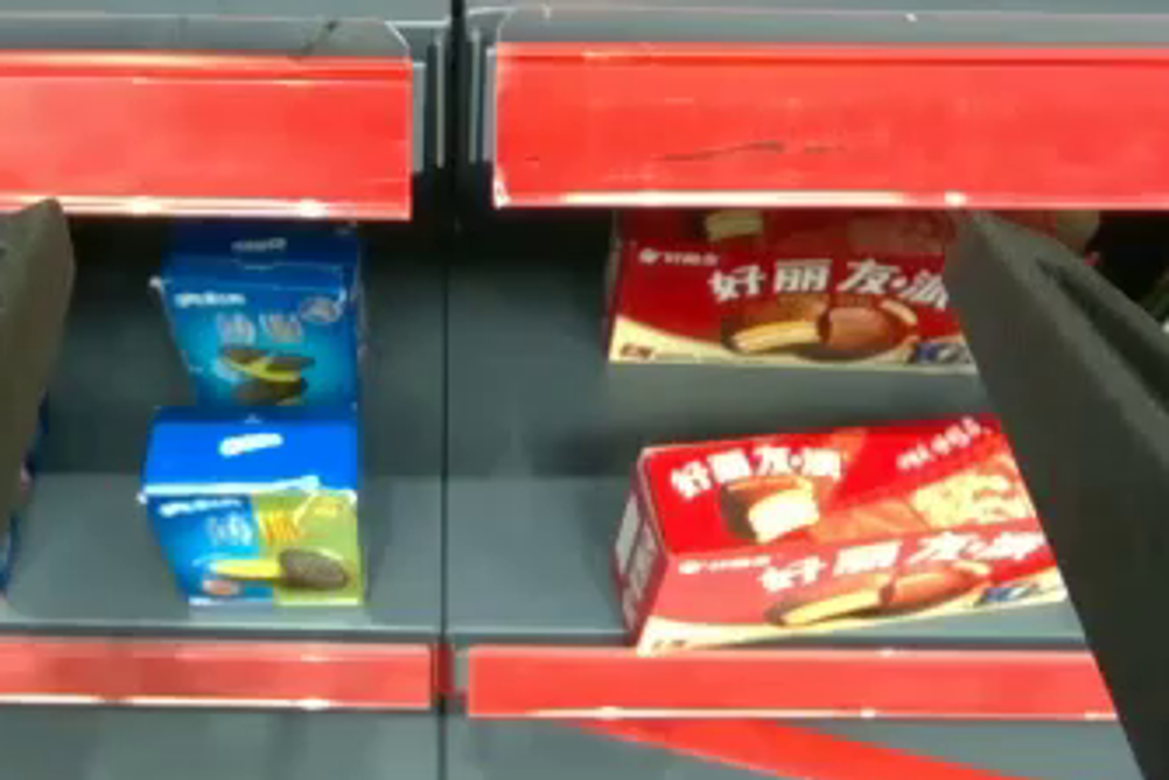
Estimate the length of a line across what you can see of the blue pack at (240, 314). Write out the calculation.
Actual size ≈ 10.0 cm
Endpoints: (169, 314), (362, 314)
Size in pixels = 362 - 169 = 193 px
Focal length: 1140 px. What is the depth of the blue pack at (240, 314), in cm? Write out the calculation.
Distance from the camera = focal length * actual size / size in pixels = 1140 * 10.0 / 193 = 59.1 cm
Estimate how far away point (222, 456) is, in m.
0.52
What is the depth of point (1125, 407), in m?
0.09
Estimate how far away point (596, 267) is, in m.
0.74
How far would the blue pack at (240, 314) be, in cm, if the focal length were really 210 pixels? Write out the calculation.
Distance from the camera = focal length * actual size / size in pixels = 210 * 10.0 / 193 = 10.9 cm
